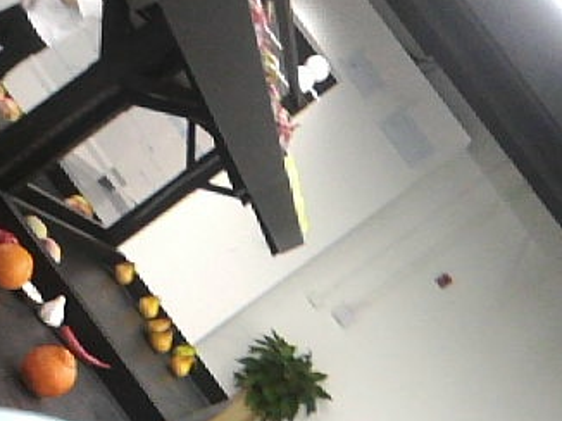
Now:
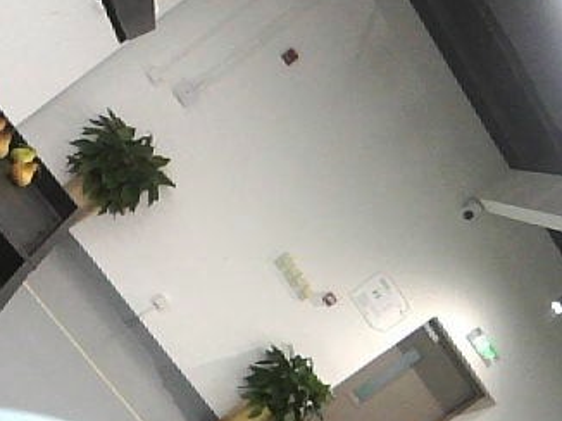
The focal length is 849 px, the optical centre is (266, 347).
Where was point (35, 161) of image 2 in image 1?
[193, 355]
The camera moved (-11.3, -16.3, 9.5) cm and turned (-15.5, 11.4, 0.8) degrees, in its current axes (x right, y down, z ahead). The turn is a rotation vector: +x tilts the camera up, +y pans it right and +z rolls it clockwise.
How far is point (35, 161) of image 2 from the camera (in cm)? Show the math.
Match in image 1: (193, 355)
Lens distortion: small
Corrected for the turn = (193, 355) rotated by (15.5, -11.4, -0.8) degrees = (9, 117)
Parallax in y = 117 - 161 = -44 px
Pixels from centre = 117 - 347 = -230 px
Depth = (focal length * move down - pixels from centre * move ahead) / parallax = (849 * (-16.3) - (-230) * 9.5) / (-44) = (-13838.7 - (-2185)) / (-44) = -11653.7 / (-44) = 264.9 cm
